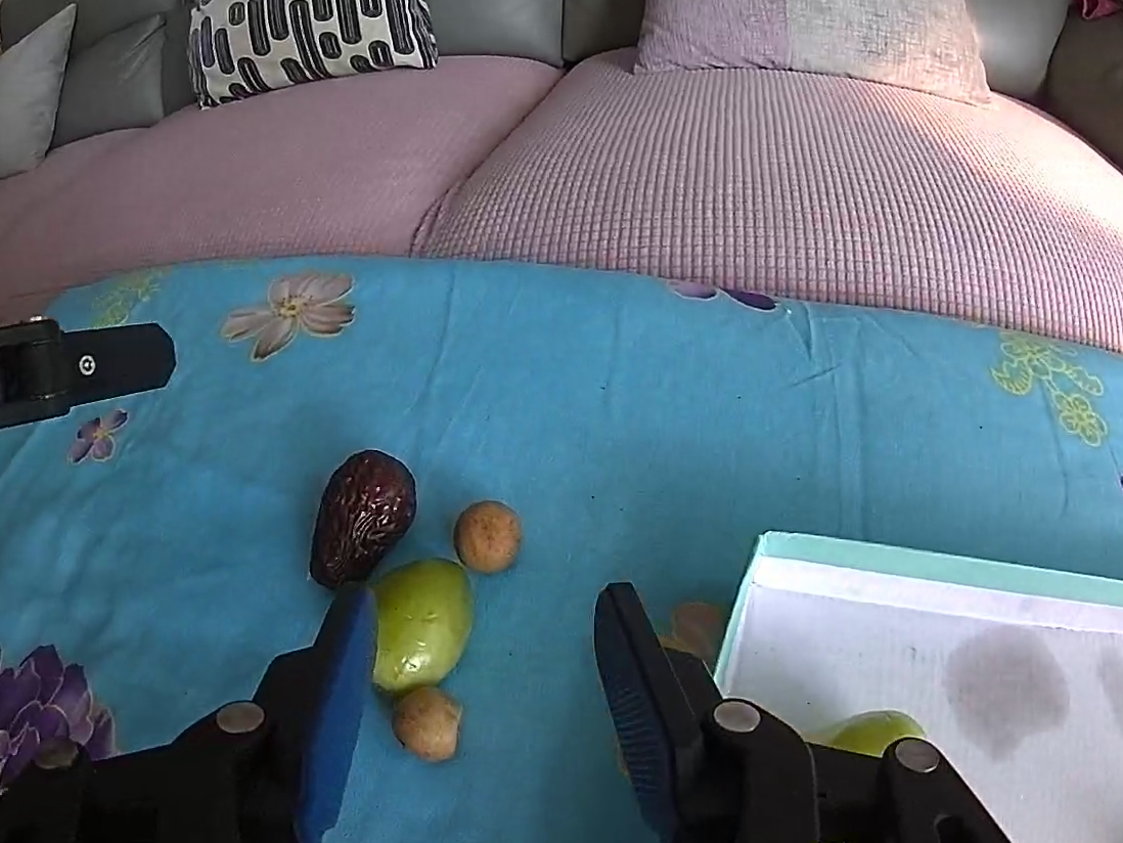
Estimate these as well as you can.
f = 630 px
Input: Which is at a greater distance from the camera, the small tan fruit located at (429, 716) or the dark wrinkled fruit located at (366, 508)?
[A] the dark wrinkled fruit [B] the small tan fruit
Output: [A]
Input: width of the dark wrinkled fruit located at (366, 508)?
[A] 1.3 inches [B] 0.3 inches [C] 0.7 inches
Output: [A]
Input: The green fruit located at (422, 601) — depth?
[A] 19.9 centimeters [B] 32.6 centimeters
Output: [A]
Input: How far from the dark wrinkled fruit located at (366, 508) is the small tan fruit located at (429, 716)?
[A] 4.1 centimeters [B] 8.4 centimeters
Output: [B]
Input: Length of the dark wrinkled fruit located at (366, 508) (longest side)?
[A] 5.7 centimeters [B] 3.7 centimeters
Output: [A]
